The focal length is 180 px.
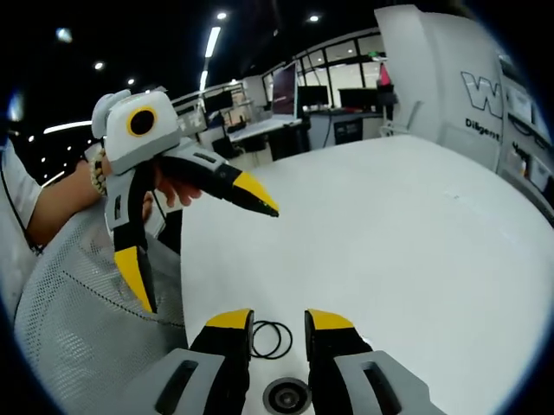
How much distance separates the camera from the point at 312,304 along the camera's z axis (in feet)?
0.62

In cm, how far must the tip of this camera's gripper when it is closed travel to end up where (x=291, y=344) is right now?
7.2

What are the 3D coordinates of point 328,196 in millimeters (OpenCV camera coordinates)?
(102, -47, 367)

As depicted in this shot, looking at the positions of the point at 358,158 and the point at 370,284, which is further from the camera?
the point at 358,158

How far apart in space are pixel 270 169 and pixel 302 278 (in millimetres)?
398

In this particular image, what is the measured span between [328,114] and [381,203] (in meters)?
1.85

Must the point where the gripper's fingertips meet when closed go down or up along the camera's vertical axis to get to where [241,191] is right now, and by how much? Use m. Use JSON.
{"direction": "up", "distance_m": 0.085}

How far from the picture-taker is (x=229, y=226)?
0.34 meters

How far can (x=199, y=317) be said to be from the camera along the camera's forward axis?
18.9 cm

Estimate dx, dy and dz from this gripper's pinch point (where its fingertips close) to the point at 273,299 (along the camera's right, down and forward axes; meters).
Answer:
(-0.012, 0.034, 0.078)

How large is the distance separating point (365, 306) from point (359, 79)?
362.2 centimetres

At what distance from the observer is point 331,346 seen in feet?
0.20

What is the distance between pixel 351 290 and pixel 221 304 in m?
0.16

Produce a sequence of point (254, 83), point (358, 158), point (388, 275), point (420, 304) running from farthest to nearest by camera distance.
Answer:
point (254, 83)
point (358, 158)
point (388, 275)
point (420, 304)

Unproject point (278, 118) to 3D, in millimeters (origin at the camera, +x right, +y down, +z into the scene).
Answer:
(-5, -445, 713)

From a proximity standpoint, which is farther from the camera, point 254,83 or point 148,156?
point 254,83

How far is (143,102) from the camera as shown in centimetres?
9.2

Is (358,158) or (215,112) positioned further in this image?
(215,112)

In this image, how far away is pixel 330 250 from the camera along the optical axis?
25.1cm

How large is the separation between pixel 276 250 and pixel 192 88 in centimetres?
519.4

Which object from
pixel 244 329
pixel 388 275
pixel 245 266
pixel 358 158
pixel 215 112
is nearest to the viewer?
pixel 244 329

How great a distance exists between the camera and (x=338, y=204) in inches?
13.30

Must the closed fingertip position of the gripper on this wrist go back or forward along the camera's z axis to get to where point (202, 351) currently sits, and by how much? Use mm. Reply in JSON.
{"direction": "back", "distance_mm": 67}

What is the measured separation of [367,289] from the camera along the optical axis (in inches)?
7.49

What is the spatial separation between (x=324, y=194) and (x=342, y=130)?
1.85 m

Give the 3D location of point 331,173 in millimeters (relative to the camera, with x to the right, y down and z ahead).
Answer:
(136, -121, 458)

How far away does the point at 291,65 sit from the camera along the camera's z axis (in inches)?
19.21
